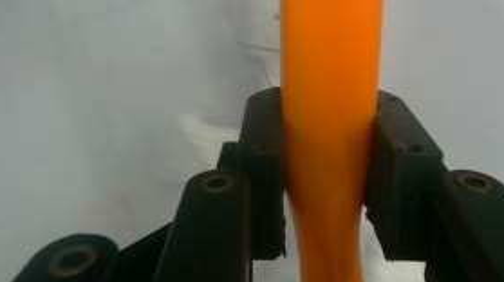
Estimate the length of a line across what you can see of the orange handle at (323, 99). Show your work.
Actual size ≈ 2.1 cm
Opposite edges: (282, 99), (376, 99)
Size in the image = 376 - 282 = 94 px
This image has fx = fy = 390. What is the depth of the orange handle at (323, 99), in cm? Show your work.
Depth = focal length × actual size / size in the image = 390 × 2.1 / 94 = 8.7 cm
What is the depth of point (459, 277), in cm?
6.5
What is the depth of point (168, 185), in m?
0.22
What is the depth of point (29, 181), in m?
0.22
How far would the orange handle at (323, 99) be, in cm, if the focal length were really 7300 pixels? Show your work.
Depth = focal length × actual size / size in the image = 7300 × 2.1 / 94 = 163.1 cm
